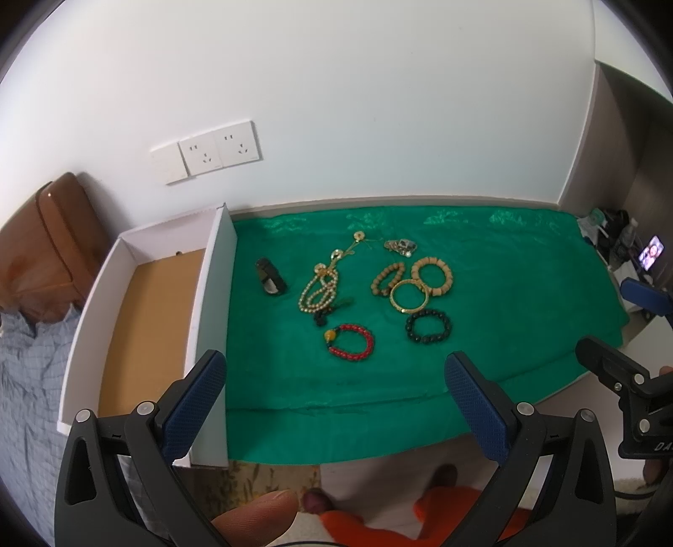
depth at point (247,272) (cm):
49.5
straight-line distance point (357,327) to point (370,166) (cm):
33.6
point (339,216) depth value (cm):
56.1
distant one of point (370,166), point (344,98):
point (370,166)
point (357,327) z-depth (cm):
40.3
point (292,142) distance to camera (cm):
45.9
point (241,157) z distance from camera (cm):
46.5
